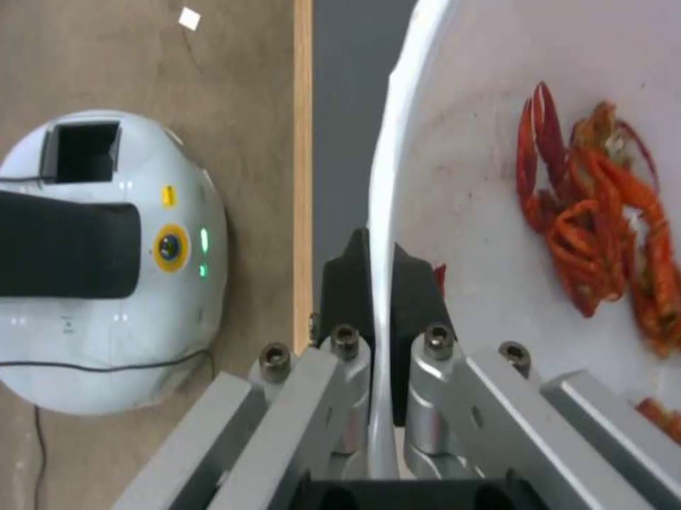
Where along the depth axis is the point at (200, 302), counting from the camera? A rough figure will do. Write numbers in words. Thirty-three inches
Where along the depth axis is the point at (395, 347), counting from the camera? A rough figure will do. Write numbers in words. Four inches
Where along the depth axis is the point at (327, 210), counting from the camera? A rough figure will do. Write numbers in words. Eleven inches
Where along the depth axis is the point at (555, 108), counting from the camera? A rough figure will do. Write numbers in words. Seven inches
